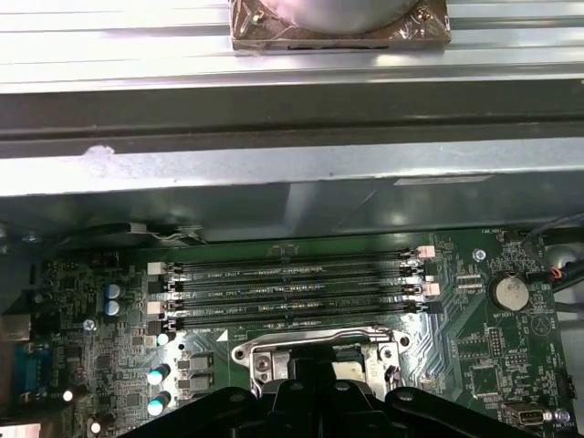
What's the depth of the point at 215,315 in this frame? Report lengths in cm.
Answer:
Around 20.5 cm.
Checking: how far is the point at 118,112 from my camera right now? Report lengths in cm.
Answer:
I'd estimate 6.5 cm.
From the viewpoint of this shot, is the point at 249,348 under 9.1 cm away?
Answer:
No.
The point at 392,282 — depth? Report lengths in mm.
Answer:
Close to 212 mm.
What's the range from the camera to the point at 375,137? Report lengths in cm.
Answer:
Roughly 6.8 cm from the viewpoint.
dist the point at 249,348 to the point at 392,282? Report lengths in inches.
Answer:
That's roughly 3.6 in.
